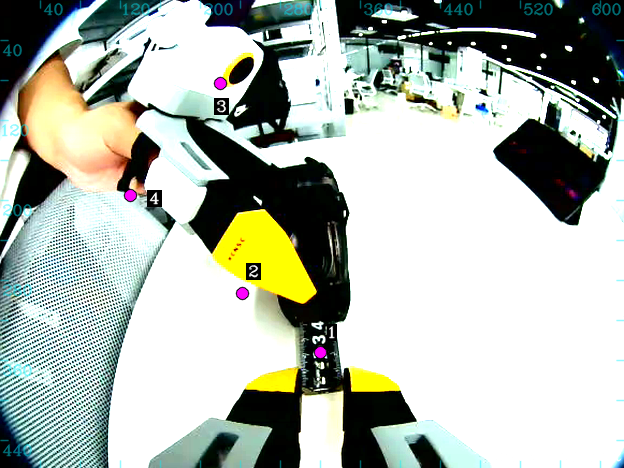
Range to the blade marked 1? Its depth is about 114 mm.
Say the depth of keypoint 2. About 181 mm from the camera.
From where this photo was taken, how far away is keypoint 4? 226 mm.
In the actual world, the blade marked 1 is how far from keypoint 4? That's roughly 294 mm.
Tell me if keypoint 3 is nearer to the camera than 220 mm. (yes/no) Yes.
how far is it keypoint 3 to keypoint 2 158 mm or so.
